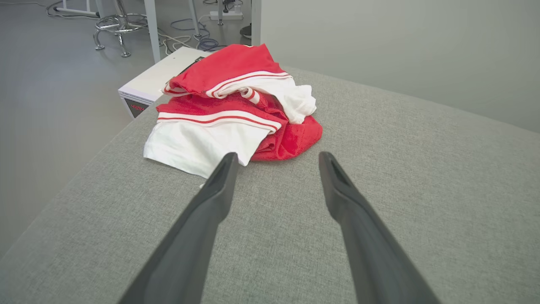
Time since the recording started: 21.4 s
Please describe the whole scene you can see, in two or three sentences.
A crumpled red and white cloth with striped bands lies on a grey fabric-covered surface, with my two dark gripper fingers pointing towards it. Behind it is a white object, and beyond that a grey floor with cables and the metal base of a stool or chair. A plain pale panel or wall fills the upper right.
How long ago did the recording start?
21.4 seconds ago
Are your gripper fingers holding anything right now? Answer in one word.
No
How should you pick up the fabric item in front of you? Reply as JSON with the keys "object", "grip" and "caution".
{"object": "crumpled red and white cloth", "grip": "pinch a raised fold between both fingers and lift slowly", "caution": "it is soft and loosely bunched, so it may unfold or drag as it rises"}
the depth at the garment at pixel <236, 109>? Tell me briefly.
23.1 centimeters from the camera.
